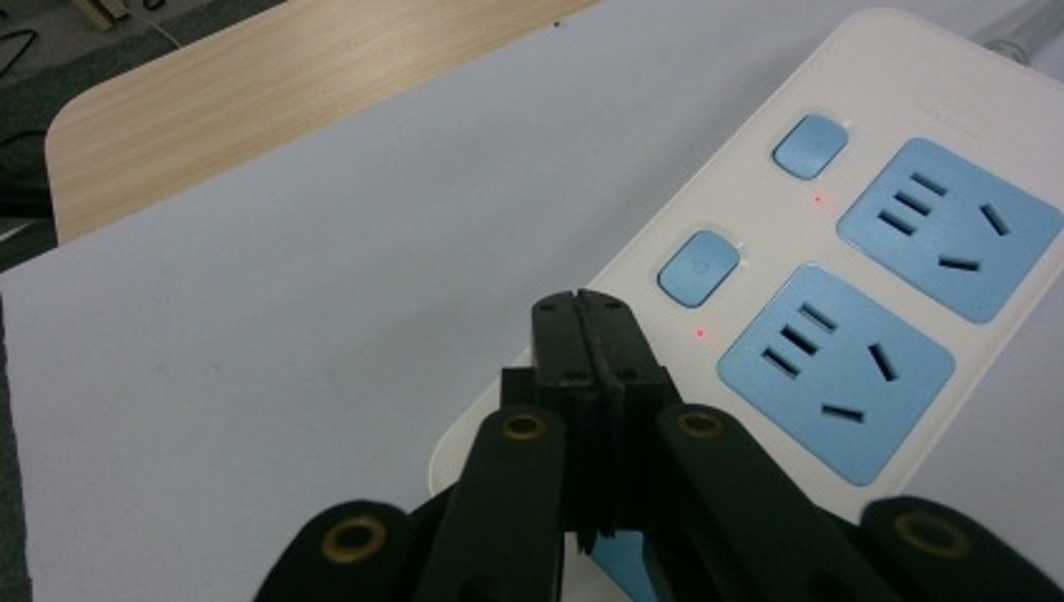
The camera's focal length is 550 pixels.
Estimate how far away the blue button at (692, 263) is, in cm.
12.1
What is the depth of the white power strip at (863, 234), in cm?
11.2
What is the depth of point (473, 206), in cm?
16.5
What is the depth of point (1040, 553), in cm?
11.6
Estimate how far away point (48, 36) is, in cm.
131.4
